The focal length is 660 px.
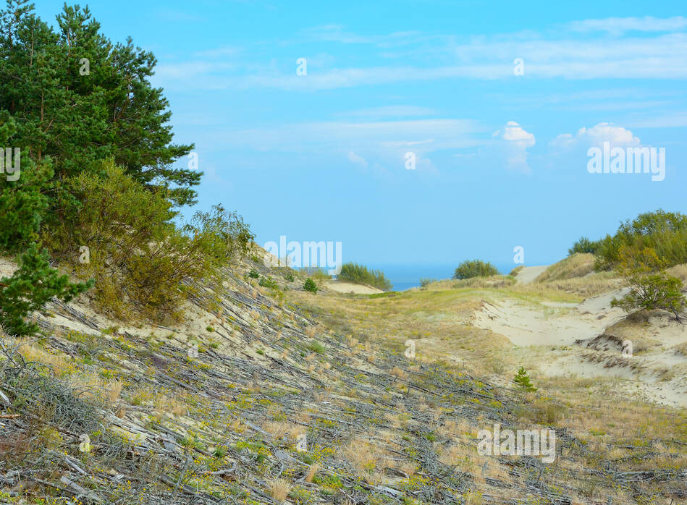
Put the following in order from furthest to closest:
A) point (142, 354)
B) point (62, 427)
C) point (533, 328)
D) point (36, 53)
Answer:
1. point (533, 328)
2. point (36, 53)
3. point (142, 354)
4. point (62, 427)

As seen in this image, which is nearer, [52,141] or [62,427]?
[62,427]

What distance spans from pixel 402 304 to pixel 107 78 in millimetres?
26015

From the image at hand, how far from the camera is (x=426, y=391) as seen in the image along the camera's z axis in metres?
20.6

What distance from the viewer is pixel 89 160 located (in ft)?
67.4

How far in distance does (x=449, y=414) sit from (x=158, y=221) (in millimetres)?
9891

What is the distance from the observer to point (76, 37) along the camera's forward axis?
84.1ft

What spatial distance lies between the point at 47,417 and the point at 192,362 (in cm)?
803

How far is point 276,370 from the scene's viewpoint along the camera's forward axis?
18.8 metres

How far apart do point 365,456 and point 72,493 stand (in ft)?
19.7

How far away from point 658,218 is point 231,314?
45.5 m

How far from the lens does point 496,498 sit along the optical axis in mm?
11036

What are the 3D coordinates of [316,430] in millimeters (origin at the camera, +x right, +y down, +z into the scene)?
(-542, 3598, 13194)

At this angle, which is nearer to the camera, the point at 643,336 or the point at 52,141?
the point at 52,141

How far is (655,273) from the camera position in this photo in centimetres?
3360

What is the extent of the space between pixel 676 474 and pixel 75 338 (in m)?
12.9

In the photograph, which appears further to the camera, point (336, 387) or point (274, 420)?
point (336, 387)

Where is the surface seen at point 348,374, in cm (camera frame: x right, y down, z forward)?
(15, 389, 2102)

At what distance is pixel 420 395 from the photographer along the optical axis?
1991cm

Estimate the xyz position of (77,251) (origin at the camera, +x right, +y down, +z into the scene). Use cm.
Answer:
(-762, -3, 1858)

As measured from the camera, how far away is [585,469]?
13.9 meters

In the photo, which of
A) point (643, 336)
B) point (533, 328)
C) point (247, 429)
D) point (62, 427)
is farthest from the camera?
point (533, 328)

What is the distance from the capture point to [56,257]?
18.5 meters
